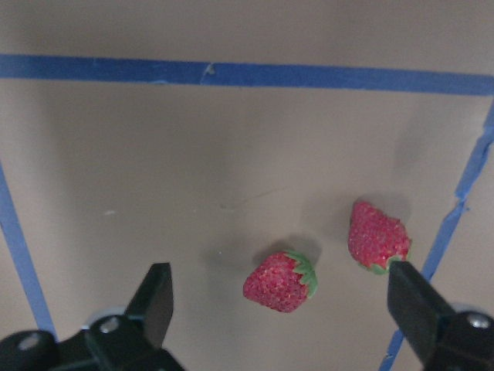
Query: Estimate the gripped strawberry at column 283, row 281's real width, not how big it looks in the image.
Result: 1.3in
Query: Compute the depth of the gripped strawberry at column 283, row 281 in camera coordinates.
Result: 7.3in
